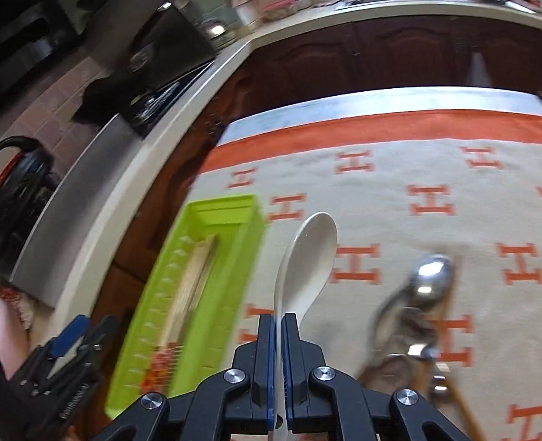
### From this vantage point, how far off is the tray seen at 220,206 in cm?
Roughly 33.4 centimeters

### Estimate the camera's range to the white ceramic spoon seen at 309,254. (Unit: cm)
Roughly 13.8 centimeters

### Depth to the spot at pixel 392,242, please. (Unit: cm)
Roughly 24.2 centimeters

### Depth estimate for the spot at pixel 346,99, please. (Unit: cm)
Roughly 44.5 centimeters

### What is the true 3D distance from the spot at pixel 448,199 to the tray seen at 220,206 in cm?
Roughly 27.0 centimeters

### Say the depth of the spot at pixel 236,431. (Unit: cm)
Roughly 5.8 centimeters

